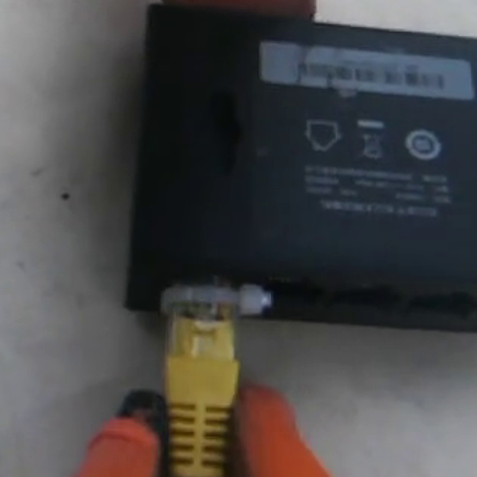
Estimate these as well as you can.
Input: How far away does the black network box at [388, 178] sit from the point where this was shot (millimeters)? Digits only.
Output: 123
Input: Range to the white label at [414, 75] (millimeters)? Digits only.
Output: 131
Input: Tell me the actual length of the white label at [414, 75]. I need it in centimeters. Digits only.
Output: 4
